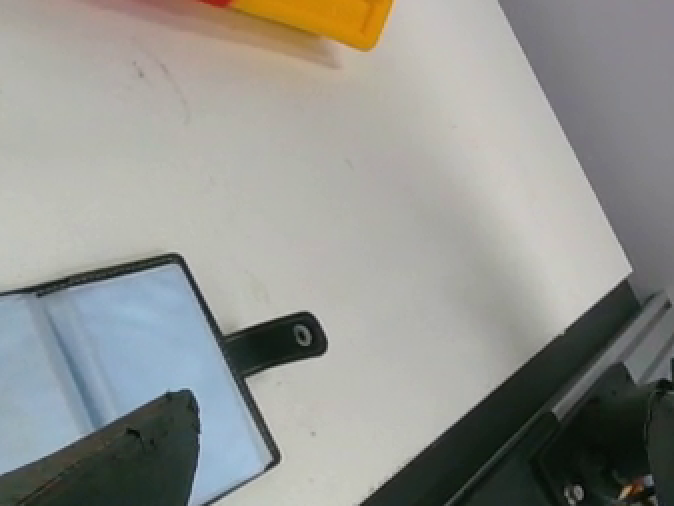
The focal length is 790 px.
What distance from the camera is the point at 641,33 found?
0.776 meters

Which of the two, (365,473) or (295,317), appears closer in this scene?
(295,317)

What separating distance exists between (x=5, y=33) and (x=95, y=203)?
0.079m

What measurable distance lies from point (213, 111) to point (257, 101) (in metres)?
0.038

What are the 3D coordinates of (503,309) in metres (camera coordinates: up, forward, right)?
(-0.040, 0.554, 0.119)

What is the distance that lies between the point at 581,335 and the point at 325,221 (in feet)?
0.985

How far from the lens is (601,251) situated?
0.742 metres

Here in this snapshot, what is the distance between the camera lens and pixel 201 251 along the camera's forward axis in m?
0.373

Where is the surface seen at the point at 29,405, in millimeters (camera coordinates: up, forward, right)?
(-51, 273, -103)

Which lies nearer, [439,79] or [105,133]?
[105,133]

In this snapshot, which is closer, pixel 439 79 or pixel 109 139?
pixel 109 139

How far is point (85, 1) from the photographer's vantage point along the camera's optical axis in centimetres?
39.0

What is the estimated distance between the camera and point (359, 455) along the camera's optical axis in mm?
388

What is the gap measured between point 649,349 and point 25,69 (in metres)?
0.592

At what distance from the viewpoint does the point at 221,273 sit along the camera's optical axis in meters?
0.376

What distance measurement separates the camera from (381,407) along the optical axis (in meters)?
0.415

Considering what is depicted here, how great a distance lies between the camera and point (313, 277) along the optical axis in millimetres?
421

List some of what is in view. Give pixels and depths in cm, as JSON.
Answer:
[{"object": "metal rail", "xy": [443, 487], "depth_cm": 42.9}]
